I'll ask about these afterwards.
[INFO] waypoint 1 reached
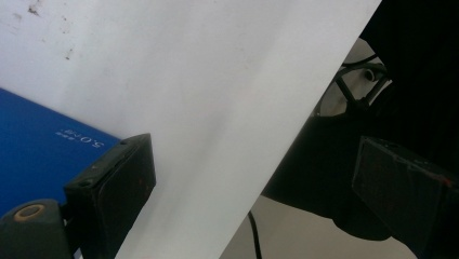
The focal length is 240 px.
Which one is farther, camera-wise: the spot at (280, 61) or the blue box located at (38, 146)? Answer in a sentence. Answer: Between the blue box located at (38, 146) and the spot at (280, 61), the one that lies farther from the camera is the spot at (280, 61).
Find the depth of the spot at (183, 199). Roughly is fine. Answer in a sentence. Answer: Measured from the camera, the spot at (183, 199) is 25 cm away.
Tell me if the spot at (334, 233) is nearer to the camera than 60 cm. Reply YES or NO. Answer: NO.
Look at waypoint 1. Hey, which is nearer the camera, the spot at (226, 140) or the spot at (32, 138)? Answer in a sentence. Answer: Comparing the spot at (226, 140) with the spot at (32, 138), the nearer to the camera is the spot at (32, 138).
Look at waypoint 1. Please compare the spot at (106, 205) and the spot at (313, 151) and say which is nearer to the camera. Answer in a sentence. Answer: Of the spot at (106, 205) and the spot at (313, 151), the one in front from the camera's view is the spot at (106, 205).
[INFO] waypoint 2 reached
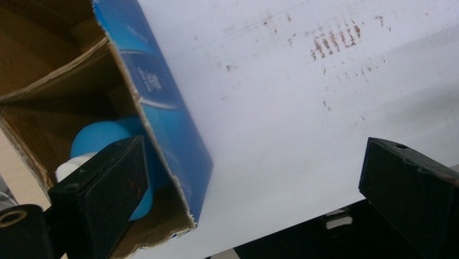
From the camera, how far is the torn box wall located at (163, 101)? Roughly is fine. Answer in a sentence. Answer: The torn box wall located at (163, 101) is at a depth of 22 cm.
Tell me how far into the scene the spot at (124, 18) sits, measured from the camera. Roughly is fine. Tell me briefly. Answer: The depth of the spot at (124, 18) is 20 cm.
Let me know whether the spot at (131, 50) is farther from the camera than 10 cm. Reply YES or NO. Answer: YES.
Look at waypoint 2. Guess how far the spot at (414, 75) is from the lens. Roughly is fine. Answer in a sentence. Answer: The image puts the spot at (414, 75) at a depth of 33 cm.
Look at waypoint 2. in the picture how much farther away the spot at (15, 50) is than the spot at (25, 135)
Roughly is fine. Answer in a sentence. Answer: How much farther the spot at (15, 50) is than the spot at (25, 135) from the camera: 3 cm.
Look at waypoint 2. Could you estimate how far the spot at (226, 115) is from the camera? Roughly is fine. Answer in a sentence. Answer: The spot at (226, 115) appears at a camera distance of 33 cm.
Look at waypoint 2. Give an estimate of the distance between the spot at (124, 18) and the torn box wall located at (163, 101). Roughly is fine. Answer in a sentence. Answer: Between the spot at (124, 18) and the torn box wall located at (163, 101), the distance is 8 cm.
